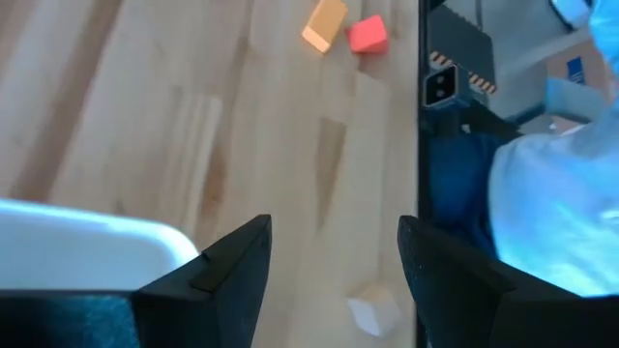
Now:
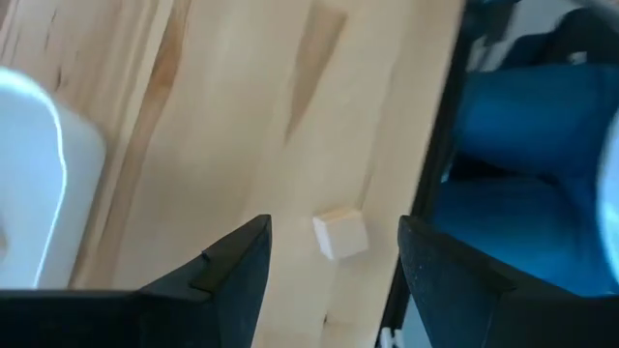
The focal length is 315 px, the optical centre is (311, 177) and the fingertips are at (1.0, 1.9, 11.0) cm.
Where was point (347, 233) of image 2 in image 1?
[386, 309]
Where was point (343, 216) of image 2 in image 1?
[378, 293]
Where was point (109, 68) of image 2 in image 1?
[166, 190]
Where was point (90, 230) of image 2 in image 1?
out of view
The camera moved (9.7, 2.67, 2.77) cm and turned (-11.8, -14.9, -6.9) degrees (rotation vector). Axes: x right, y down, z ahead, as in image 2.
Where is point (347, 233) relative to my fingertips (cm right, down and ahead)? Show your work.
Same point in image 1: (386, 309)
Lens distortion: small
With the camera's turn undone = (386, 309) rotated by (11.8, 14.9, 6.9) degrees = (458, 259)
Disparity in x = 458 - 347 = 111 px
Pixels from centre = 458 - 311 = 147 px
Depth = (focal length × move right - pixels from centre × move ahead) / disparity = (315 × 9.7 - 147 × 2.77) / 111 = (3055.5 - 407.19) / 111 = 2648.31 / 111 = 23.9 cm
Right of the camera = (x - centre x) × depth / focal length = (347 - 311) × 23.9 / 315 = 2.7 cm
Down from the camera = (y - centre y) × depth / focal length = (233 - 177) × 23.9 / 315 = 4.2 cm
From the fingertips = (right, down, depth) - fingertips = (2.7, 4.2, 23.9) - (1.0, 1.9, 11.0) = (1.7, 2.3, 12.9) cm
Between the fingers? no
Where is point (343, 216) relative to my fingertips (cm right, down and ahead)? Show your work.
Same point in image 1: (378, 293)
Lens distortion: small
With the camera's turn undone = (378, 293) rotated by (11.8, 14.9, 6.9) degrees = (452, 242)
Disparity in x = 452 - 343 = 109 px
Pixels from centre = 452 - 311 = 141 px
Depth = (focal length × move right - pixels from centre × move ahead) / disparity = (315 × 9.7 - 141 × 2.77) / 109 = (3055.5 - 390.57) / 109 = 2664.93 / 109 = 24.4 cm
Right of the camera = (x - centre x) × depth / focal length = (343 - 311) × 24.4 / 315 = 2.5 cm
Down from the camera = (y - centre y) × depth / focal length = (216 - 177) × 24.4 / 315 = 3.0 cm
From the fingertips = (right, down, depth) - fingertips = (2.5, 3.0, 24.4) - (1.0, 1.9, 11.0) = (1.5, 1.1, 13.4) cm
Between the fingers? no
